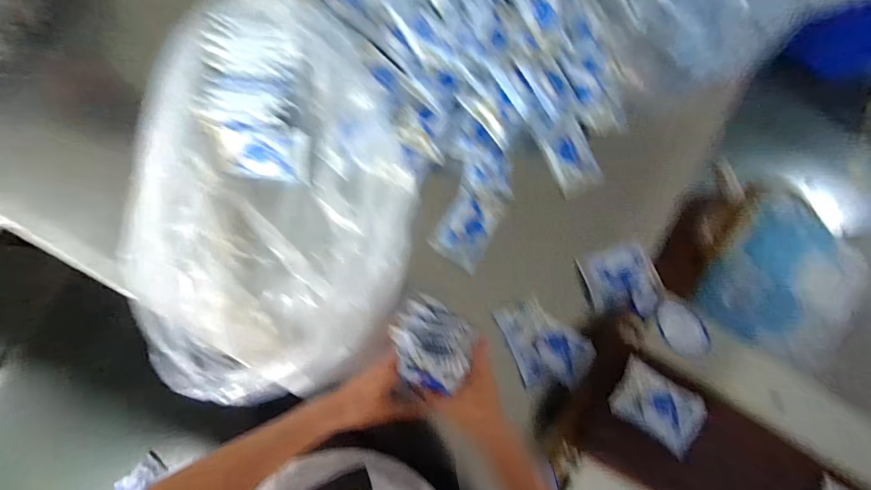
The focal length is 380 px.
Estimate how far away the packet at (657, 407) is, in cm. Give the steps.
Endpoints: (618, 383), (699, 433)
Actual size ~ 15.4 cm
Size in the image = sqrt((699 - 618)**2 + (433 - 383)**2) = 95 px
Distance = focal length * actual size / size in the image = 380 * 15.4 / 95 = 61.6 cm
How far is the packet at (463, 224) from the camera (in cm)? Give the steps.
Endpoints: (491, 193), (455, 264)
Actual size ~ 14.1 cm
Size in the image = sqrt((491 - 455)**2 + (264 - 193)**2) = 80 px
Distance = focal length * actual size / size in the image = 380 * 14.1 / 80 = 67.0 cm
